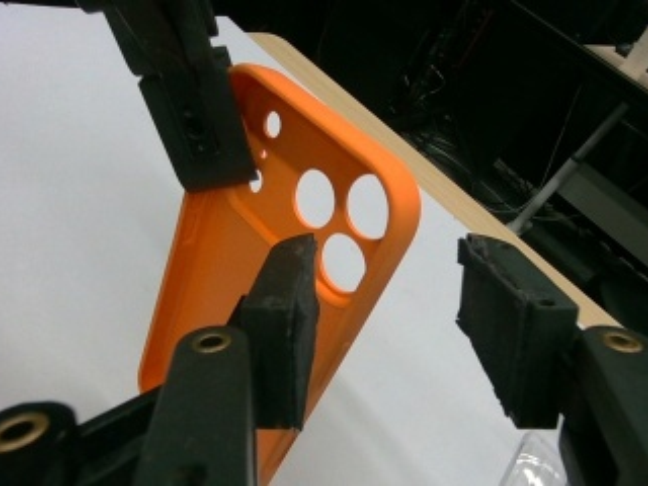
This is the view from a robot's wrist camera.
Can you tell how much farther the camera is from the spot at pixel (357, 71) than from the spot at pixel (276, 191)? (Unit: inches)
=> Looks like 57.8 in.
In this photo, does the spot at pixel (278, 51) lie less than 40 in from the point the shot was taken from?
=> Yes
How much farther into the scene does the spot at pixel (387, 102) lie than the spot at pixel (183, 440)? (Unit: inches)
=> By about 63.5 in.
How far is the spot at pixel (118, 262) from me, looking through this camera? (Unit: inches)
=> 10.9 in or so.
